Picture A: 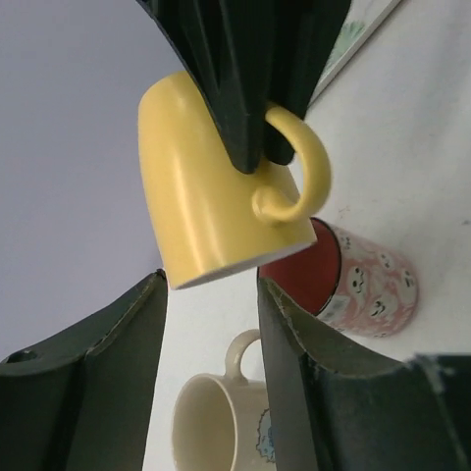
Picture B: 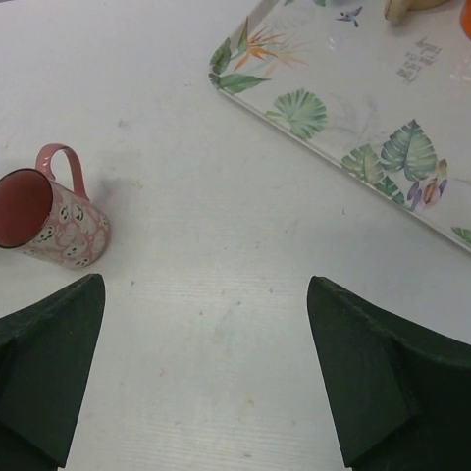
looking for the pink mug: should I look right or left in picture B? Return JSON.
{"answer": "left"}
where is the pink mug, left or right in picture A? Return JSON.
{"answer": "right"}
